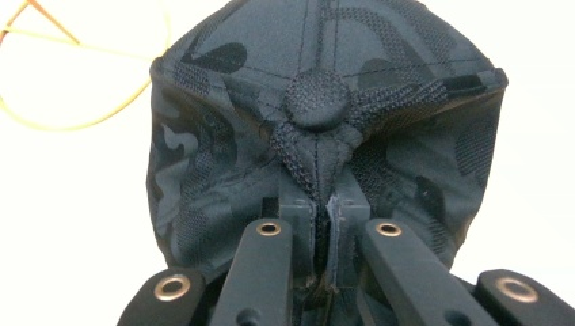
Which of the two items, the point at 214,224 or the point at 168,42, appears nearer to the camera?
the point at 214,224

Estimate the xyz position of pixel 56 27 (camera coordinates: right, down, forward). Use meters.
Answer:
(-0.216, -0.126, 0.274)

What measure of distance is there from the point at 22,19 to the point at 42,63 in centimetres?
6.2

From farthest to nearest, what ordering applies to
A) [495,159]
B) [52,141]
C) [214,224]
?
[52,141] > [495,159] > [214,224]

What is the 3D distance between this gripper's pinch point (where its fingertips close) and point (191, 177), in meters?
0.05

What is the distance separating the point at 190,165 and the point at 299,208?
0.190 ft

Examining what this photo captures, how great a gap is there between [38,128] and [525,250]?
37.0 centimetres

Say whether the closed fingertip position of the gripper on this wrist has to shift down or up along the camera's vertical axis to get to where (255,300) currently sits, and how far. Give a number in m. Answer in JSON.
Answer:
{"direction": "down", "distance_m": 0.017}

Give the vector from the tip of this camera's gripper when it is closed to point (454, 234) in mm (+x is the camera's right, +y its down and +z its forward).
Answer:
(57, 21, 2)

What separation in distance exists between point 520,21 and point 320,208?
10.13 inches

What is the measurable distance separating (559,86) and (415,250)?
234 millimetres

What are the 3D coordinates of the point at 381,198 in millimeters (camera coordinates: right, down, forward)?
(33, 13, 102)

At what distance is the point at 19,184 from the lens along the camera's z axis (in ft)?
0.76

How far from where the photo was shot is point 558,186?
7.52 inches

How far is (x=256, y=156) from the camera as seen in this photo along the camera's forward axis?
0.330ft

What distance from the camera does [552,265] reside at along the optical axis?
17.9 cm

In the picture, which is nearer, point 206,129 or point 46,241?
point 206,129

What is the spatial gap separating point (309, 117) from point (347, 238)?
3.5 cm

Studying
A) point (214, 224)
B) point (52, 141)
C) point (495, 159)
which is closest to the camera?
point (214, 224)

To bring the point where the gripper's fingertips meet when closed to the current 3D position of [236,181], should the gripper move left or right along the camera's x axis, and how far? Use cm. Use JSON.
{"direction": "left", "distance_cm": 2.6}

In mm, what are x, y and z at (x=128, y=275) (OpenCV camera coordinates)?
(-111, 78, 205)

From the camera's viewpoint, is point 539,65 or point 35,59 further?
point 35,59

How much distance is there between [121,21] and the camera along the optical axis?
0.867ft

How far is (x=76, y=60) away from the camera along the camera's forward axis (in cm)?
25.8

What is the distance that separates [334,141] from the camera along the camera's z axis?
8.6 centimetres

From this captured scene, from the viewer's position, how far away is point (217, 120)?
0.10 meters

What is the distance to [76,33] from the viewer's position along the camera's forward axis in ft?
0.88
